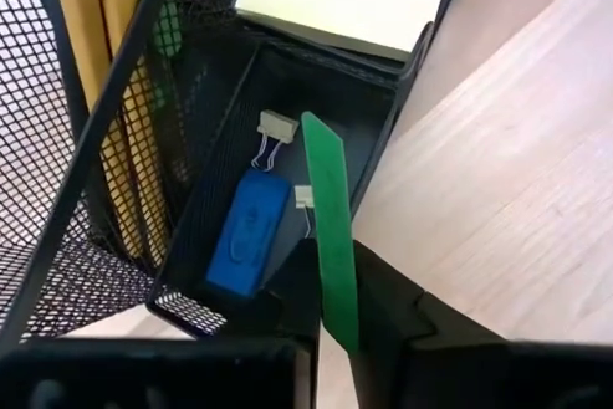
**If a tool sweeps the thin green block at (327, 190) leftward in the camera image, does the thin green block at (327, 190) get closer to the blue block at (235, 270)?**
yes

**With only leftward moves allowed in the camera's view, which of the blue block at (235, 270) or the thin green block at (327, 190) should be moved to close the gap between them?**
the thin green block

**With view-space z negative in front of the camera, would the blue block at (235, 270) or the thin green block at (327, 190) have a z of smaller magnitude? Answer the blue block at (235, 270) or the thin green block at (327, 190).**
the thin green block

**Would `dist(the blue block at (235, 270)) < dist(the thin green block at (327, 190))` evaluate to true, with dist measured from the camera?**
no

